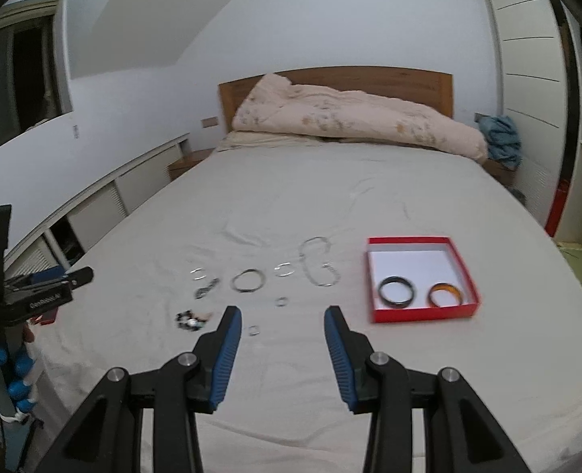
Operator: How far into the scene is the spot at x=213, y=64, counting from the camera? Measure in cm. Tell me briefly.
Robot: The camera is 165.4 centimeters from the spot at x=213, y=64.
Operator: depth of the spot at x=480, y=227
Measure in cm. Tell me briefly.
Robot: That's 57.6 centimeters.
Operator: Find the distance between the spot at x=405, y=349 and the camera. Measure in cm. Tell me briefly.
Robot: Somewhere near 33.6 centimeters.
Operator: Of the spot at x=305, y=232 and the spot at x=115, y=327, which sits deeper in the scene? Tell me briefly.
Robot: The spot at x=305, y=232 is the farther one.
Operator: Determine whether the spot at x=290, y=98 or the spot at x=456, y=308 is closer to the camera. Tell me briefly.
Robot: Pretty sure it's the spot at x=456, y=308.
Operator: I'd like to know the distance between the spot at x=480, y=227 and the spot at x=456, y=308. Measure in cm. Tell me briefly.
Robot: The distance is about 39.4 centimeters.
